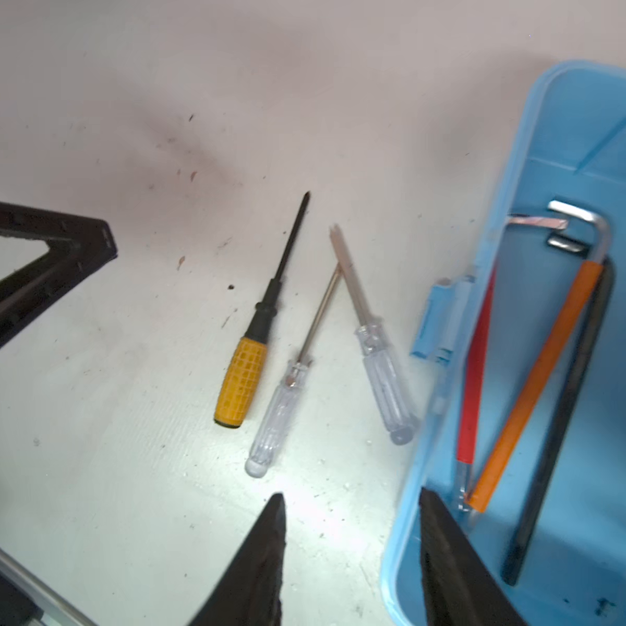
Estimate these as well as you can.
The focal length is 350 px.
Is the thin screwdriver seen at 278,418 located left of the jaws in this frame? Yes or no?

Yes

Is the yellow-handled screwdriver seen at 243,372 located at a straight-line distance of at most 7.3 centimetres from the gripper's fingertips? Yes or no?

No

